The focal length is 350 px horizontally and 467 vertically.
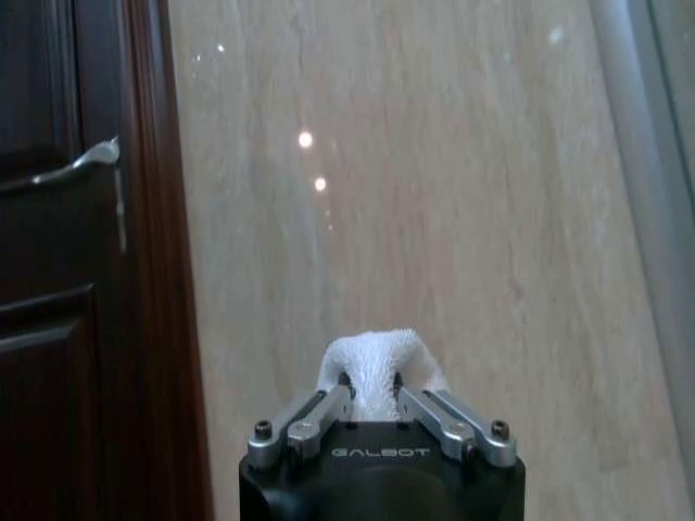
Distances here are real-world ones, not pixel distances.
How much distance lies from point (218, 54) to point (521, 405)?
0.500 m

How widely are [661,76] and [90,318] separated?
2.513ft

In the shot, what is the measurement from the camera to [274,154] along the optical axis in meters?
0.445

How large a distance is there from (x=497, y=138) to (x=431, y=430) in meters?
0.369

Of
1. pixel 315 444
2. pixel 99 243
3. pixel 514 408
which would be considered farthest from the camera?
pixel 99 243

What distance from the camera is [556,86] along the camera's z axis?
0.441 metres

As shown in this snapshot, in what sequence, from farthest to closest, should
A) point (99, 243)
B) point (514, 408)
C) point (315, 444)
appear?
point (99, 243) > point (514, 408) > point (315, 444)

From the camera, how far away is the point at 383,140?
1.453 ft

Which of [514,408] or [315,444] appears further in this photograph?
[514,408]

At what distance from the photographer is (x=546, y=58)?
445 millimetres

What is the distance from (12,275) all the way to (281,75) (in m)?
0.441

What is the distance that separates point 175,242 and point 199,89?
15.7cm

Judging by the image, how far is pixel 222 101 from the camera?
0.455m

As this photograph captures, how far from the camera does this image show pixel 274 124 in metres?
0.449

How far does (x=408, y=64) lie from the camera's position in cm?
45.1

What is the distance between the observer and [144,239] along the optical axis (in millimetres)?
419

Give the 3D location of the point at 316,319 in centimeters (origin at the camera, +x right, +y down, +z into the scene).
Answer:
(-4.1, 4.8, 42.3)

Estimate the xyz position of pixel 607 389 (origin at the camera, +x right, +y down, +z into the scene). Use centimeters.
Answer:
(29.8, 10.7, 40.6)

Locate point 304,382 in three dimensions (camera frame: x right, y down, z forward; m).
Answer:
(-0.054, 0.102, 0.413)

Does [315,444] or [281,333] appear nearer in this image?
[315,444]

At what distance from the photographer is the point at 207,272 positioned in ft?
1.429

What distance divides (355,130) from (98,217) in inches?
14.98

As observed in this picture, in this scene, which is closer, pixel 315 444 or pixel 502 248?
pixel 315 444
